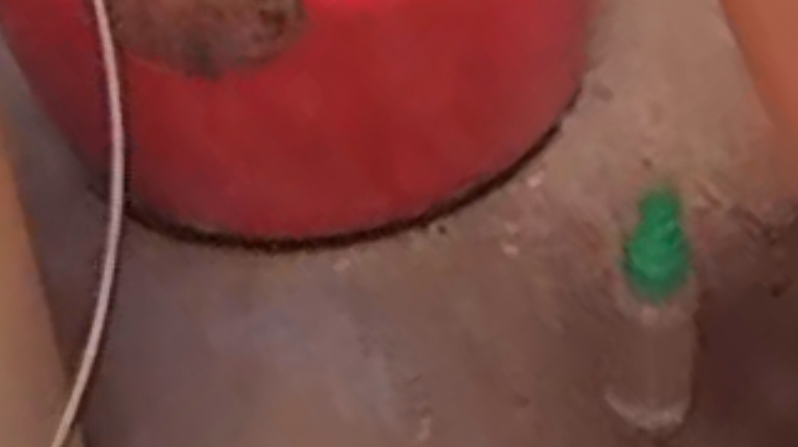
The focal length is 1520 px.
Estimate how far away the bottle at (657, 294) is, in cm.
54.9
